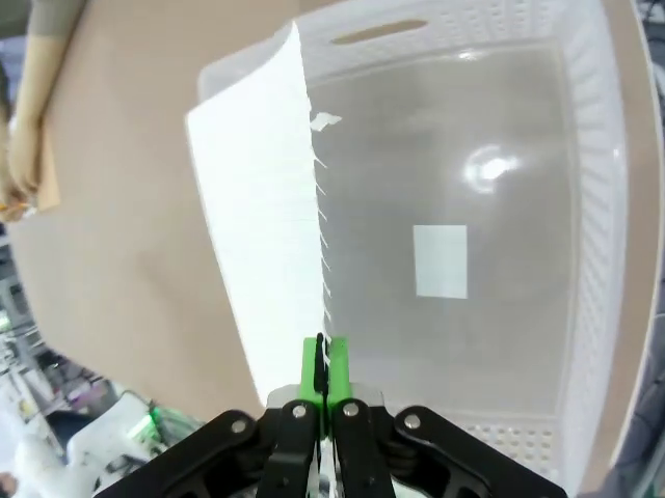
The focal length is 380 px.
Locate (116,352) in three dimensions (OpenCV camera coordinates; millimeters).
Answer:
(-355, 155, 536)

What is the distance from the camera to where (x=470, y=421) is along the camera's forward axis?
0.871 feet

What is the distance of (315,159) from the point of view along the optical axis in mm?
263

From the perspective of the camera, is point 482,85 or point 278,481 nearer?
point 278,481

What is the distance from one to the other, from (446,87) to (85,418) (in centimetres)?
325.5

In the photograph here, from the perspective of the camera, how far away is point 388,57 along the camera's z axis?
0.20m

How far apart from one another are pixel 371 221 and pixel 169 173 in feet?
0.70

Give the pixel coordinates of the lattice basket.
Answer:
(599, 206)

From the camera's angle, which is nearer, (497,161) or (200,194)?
(497,161)

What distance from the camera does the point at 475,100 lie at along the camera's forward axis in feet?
0.65

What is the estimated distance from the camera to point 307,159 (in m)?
0.16

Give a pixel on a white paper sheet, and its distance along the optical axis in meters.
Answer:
[259, 233], 0.195 meters

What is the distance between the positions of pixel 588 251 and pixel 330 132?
182 millimetres

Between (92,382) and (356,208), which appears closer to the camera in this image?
(356,208)

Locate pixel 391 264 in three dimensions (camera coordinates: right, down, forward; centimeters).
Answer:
(4.0, 0.4, 26.0)

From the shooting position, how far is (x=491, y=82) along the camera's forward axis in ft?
0.63

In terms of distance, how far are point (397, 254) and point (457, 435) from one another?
6.99 inches

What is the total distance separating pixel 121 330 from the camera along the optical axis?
50.1 centimetres

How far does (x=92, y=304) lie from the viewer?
527 millimetres
